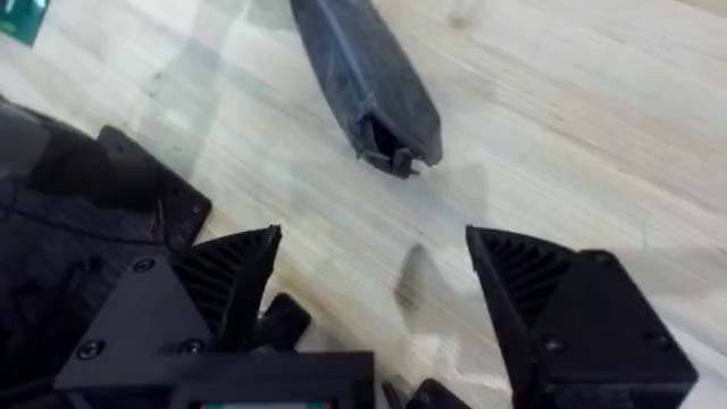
For this image, is the camera closer to pixel (424, 290) or not, when compared with the bag at (369, 80)? No.
Say the depth of pixel (549, 116). Report lengths in centimeters. 36.3cm.
How far does pixel (398, 158) lie from the point of view of this shot, in centimeters? 34.4cm.
Out of pixel (201, 115) and pixel (448, 381), which is closer in? Pixel (448, 381).
Where along the depth axis is pixel (579, 218), counting from the camera, in centimeters? 34.9cm.
Need depth of pixel (456, 36) from the camera. Report lengths in centimeters. 39.5cm.
